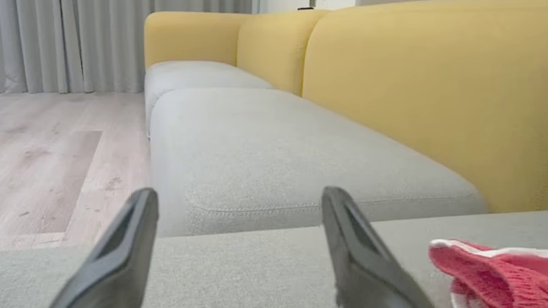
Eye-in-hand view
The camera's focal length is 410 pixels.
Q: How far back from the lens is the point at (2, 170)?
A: 1.62 m
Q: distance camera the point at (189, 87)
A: 1.62 m
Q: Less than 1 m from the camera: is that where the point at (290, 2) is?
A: no
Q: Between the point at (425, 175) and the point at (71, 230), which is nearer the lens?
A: the point at (425, 175)
